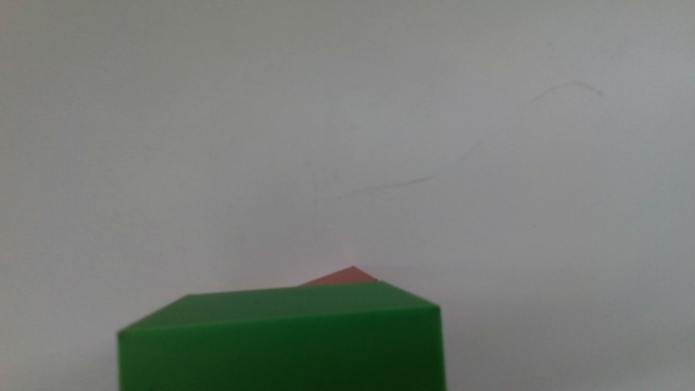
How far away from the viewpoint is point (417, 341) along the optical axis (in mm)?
104

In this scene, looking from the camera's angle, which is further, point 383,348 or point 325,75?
point 325,75

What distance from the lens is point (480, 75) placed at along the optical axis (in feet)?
0.572

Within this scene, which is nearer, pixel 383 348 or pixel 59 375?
pixel 383 348

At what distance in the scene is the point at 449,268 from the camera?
0.173 meters

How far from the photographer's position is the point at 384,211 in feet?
0.568

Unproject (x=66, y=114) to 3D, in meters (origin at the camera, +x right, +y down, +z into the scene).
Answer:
(-0.102, -0.030, 0.177)

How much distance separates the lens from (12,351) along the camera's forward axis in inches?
7.03

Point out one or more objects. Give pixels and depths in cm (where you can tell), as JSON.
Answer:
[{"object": "green cube", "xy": [282, 342], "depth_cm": 9.3}, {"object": "red cube", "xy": [342, 278]}]

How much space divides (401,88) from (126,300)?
0.124m

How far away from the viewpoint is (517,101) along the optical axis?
173 mm

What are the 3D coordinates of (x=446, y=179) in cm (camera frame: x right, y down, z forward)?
(3.3, -0.6, 17.3)

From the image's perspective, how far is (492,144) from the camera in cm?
17.3

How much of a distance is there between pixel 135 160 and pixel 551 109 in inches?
5.81

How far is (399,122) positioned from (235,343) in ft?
0.349

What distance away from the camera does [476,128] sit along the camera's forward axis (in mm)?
173
